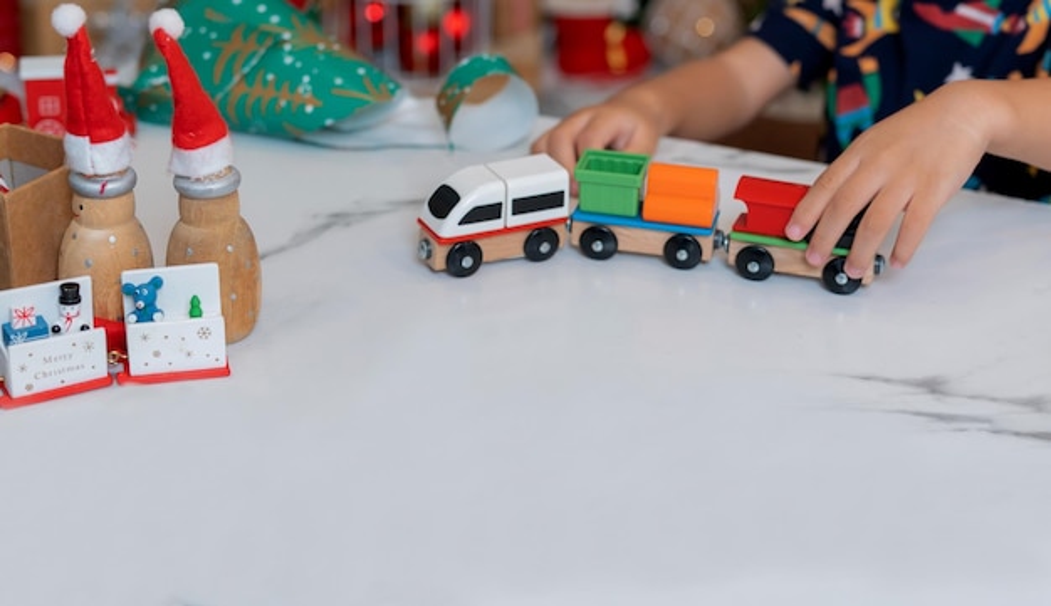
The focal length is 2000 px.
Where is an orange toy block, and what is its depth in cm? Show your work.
Location: (680, 195)
Opposite edges: (647, 193), (717, 197)
Span in pixels = √((717 − 647)² + (197 − 193)²) = 70 px
Real span ≈ 4.0 cm
Depth = focal length × real span ÷ span in pixels = 2000 × 4.0 ÷ 70 = 114.3 cm
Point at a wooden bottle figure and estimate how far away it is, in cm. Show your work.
Location: (207, 187)
Opposite edges: (163, 9), (240, 338)
Span in pixels = √((240 − 163)² + (338 − 9)²) = 338 px
Real span ≈ 16.8 cm
Depth = focal length × real span ÷ span in pixels = 2000 × 16.8 ÷ 338 = 99.4 cm
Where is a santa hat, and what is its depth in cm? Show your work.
Location: (190, 108)
Opposite edges: (162, 9), (209, 175)
Span in pixels = √((209 − 162)² + (175 − 9)²) = 173 px
Real span ≈ 8.4 cm
Depth = focal length × real span ÷ span in pixels = 2000 × 8.4 ÷ 173 = 97.1 cm
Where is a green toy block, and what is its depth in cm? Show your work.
Location: (610, 182)
Opposite edges: (578, 182), (642, 182)
Span in pixels = 642 − 578 = 64 px
Real span ≈ 3.6 cm
Depth = focal length × real span ÷ span in pixels = 2000 × 3.6 ÷ 64 = 112.5 cm
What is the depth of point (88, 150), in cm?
96.8
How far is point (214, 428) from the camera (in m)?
0.943
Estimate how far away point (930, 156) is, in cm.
112.7
